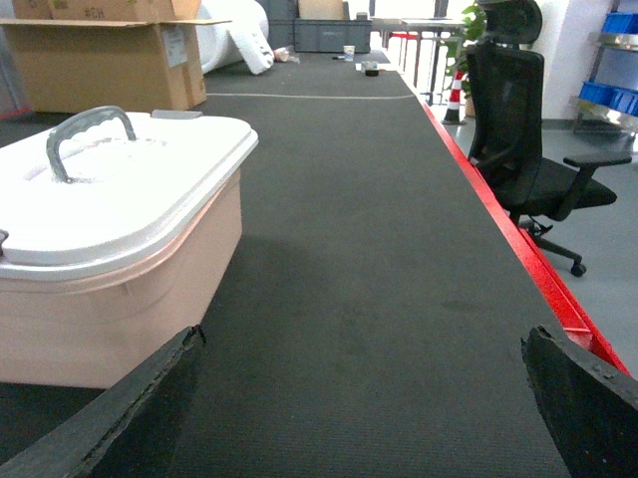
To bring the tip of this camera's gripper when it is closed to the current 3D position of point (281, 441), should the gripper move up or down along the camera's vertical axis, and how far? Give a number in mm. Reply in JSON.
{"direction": "down", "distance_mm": 131}

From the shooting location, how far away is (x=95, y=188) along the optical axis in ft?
1.037

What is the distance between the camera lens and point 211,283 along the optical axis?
0.431 m

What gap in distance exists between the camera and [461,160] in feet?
2.897

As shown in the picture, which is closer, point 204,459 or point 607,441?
point 607,441

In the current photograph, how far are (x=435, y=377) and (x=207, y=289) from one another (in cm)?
24.3

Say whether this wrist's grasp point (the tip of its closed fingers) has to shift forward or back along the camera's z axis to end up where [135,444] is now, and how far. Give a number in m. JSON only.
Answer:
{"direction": "back", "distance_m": 0.026}

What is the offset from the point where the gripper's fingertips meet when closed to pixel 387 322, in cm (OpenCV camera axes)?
(5.7, 5.6, 32.7)

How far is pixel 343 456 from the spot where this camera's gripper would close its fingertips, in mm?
247

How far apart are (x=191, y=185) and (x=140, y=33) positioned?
0.981 meters

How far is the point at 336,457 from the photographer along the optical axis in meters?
0.305

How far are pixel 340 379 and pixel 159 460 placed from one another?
0.295m

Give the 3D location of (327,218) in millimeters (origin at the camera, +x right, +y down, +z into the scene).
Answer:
(2, -48, 640)

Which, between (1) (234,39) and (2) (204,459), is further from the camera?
(1) (234,39)

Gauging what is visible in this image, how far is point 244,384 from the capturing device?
35.9cm

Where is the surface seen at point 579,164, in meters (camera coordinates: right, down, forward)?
(0.931, -0.308, 1.458)

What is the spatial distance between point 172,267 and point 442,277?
1.074 feet

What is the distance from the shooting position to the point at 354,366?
37.7cm

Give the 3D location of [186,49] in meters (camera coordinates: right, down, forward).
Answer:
(-0.426, -0.611, 1.215)

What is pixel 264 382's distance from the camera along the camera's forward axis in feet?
1.183

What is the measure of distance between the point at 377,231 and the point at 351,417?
0.325 metres

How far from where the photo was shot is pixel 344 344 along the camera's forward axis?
0.402 meters

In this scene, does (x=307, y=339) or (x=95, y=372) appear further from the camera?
(x=307, y=339)

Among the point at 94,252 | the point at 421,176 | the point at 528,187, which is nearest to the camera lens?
the point at 94,252

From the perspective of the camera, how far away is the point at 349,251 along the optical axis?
55.3cm

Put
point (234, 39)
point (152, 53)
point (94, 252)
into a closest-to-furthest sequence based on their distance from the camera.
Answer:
point (94, 252) → point (152, 53) → point (234, 39)

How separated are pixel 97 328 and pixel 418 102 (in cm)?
134.0
